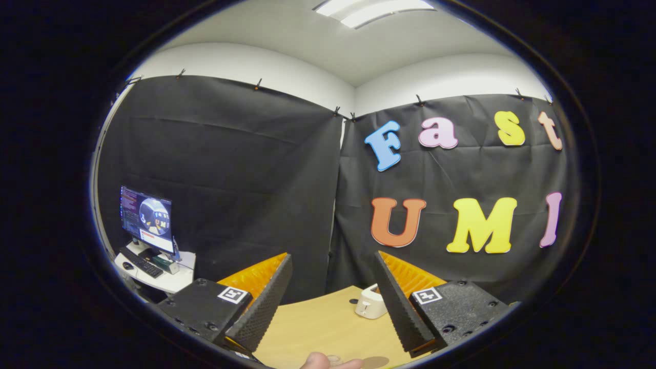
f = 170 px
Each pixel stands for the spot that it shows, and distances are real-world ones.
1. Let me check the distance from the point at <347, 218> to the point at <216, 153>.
86.8 cm.
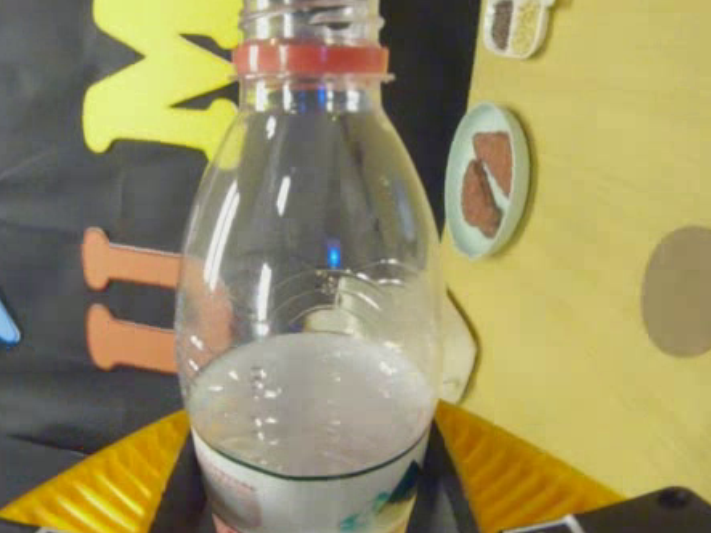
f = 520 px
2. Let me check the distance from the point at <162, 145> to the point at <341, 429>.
77.1 cm.
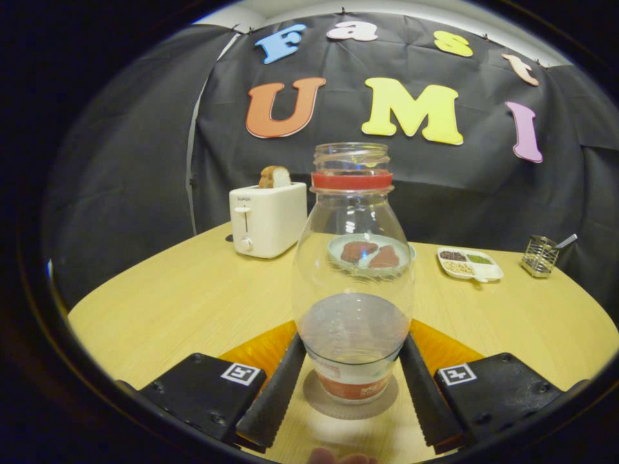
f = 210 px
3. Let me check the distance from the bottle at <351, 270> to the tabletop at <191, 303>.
32.0 cm.
